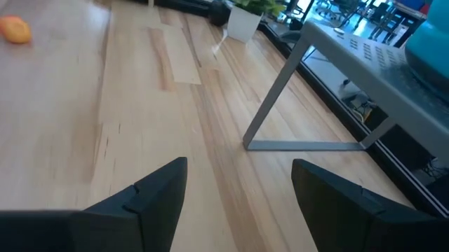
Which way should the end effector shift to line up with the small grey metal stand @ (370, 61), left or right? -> right
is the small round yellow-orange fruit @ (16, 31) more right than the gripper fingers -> no
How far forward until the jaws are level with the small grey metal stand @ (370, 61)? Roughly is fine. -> 0.06 m
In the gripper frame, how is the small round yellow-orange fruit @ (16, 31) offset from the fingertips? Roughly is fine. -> left 0.26 m, up 0.07 m, forward 0.20 m
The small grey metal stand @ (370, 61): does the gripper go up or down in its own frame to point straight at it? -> up
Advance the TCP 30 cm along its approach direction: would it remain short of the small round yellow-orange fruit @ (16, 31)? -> no
